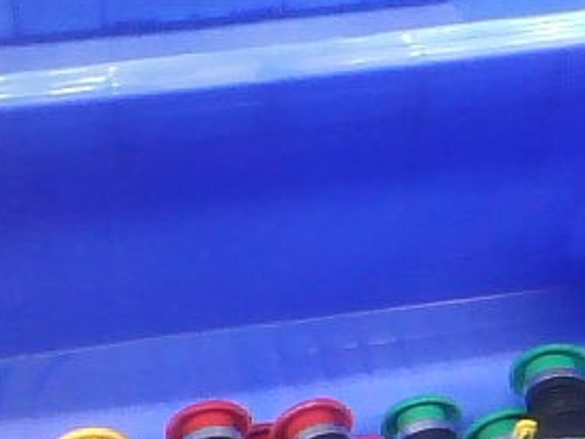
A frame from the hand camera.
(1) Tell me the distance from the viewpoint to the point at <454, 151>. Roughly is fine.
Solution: 20 inches
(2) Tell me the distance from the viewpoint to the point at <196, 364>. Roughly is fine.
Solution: 21 inches
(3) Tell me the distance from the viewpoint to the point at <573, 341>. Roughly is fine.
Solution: 22 inches
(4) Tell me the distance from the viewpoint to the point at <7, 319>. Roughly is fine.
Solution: 21 inches
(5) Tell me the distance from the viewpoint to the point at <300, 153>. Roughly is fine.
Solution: 19 inches
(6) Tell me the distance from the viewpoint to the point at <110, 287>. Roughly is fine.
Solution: 21 inches
